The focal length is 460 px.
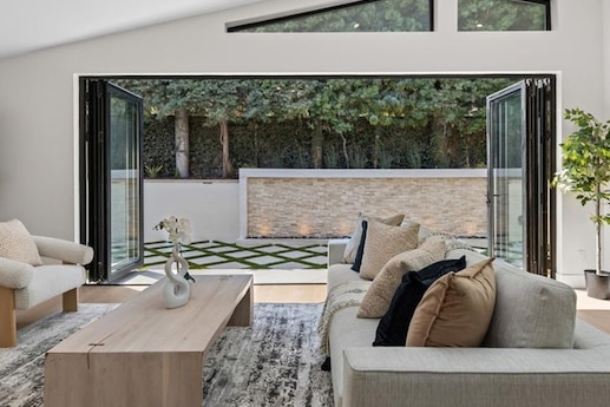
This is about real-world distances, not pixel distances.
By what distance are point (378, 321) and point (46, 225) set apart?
3.94m

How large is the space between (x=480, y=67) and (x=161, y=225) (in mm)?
3455

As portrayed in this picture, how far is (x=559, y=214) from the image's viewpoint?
4.52m

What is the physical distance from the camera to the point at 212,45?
15.3 ft

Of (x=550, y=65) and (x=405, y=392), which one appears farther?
(x=550, y=65)

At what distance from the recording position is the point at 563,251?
4.53 metres

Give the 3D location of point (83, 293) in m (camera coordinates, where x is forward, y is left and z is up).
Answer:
(4.68, 2.17, -0.88)

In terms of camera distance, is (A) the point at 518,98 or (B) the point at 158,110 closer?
(A) the point at 518,98

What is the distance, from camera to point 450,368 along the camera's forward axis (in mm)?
1298

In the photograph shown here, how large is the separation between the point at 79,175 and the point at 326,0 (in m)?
3.07

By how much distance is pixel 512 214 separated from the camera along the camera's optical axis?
5116mm

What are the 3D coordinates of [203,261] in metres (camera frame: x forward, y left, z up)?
(6.86, 1.47, -0.84)

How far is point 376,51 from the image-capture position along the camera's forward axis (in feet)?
15.0

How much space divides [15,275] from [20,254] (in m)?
0.59

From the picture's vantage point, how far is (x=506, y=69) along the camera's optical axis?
447 cm

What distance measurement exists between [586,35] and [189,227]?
4289 millimetres

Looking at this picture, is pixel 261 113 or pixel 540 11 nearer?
pixel 540 11

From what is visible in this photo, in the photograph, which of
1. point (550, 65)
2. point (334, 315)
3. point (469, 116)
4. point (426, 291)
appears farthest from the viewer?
point (469, 116)

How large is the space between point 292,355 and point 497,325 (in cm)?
158

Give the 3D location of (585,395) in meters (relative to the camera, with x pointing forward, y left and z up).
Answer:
(1.25, -0.78, -0.53)

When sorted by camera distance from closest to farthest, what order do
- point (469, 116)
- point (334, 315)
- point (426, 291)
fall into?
point (426, 291) < point (334, 315) < point (469, 116)

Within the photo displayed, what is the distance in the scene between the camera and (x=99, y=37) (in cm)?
470

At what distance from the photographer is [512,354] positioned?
1.37m
